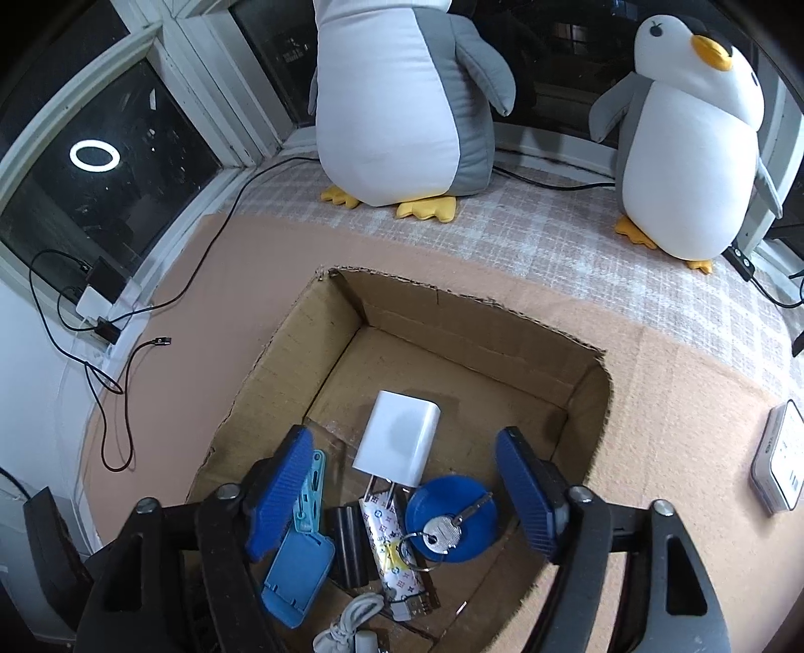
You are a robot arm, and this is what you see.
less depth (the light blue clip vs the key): the key
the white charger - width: 0.037 m
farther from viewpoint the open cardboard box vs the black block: the open cardboard box
